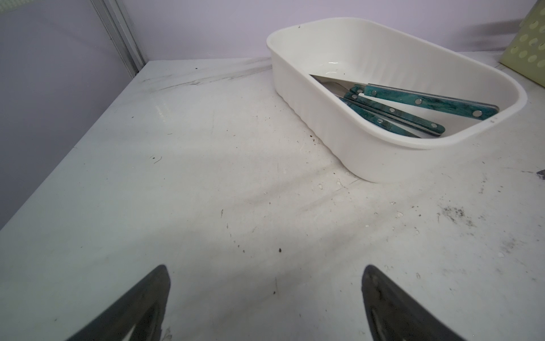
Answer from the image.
Question: To line up with the thin teal-handled knife at pixel (466, 108), should the gripper sidestep left or right?
[1] right
[2] left
Answer: 1

Question: If the robot picked up the thin teal-handled knife at pixel (466, 108), would it need to carry it left or right to reach the white bin at pixel (350, 49)?
[1] right
[2] left
Answer: 2

Question: Pick farther or closer: relative to the camera, which way must the white bin at pixel (350, 49) move to reach the thin teal-handled knife at pixel (466, 108)?
[1] closer
[2] farther
Answer: 1

Question: Down or up in the picture: which way must the thin teal-handled knife at pixel (466, 108) go to end up at the white bin at pixel (350, 49)?
[1] down
[2] up
Answer: 2

